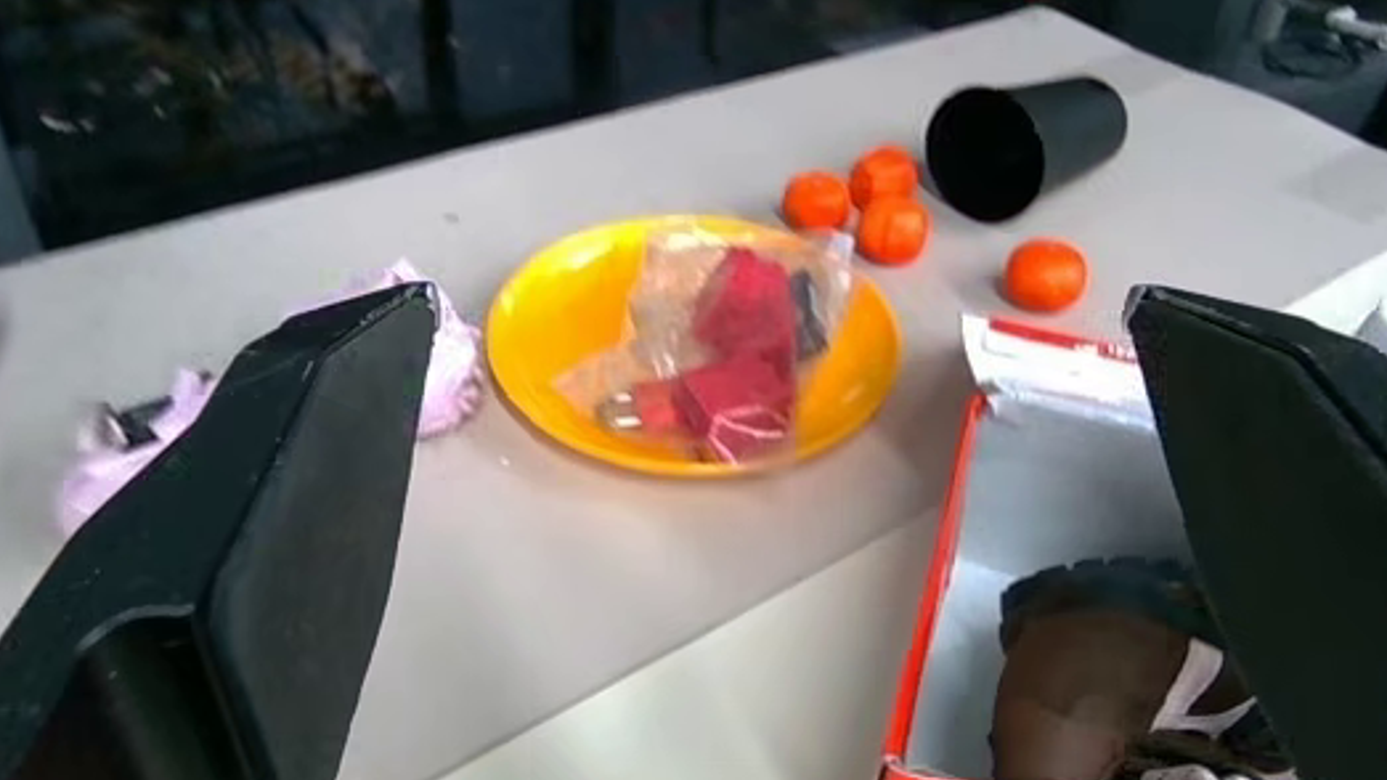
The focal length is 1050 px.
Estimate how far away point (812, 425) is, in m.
0.45
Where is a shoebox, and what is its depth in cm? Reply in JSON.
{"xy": [1062, 481], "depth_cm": 36.0}
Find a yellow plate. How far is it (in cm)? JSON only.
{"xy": [555, 314], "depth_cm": 51.5}
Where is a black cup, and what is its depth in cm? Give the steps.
Pixel: (1003, 147)
Edge pixels: (926, 160), (1124, 141)
Apparent span = √((1124 - 926)² + (160 - 141)²) = 199 px
Real span ≈ 12.1 cm
Depth = focal length · real span / apparent span = 1050 · 12.1 / 199 = 63.8 cm
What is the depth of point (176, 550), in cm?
6.2
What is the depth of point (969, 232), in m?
0.61
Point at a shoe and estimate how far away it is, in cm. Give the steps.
Pixel: (1120, 680)
Edge pixels: (1096, 562), (1140, 772)
Apparent span = √((1140 - 1096)² + (772 - 562)²) = 215 px
Real span ≈ 5.7 cm
Depth = focal length · real span / apparent span = 1050 · 5.7 / 215 = 27.8 cm
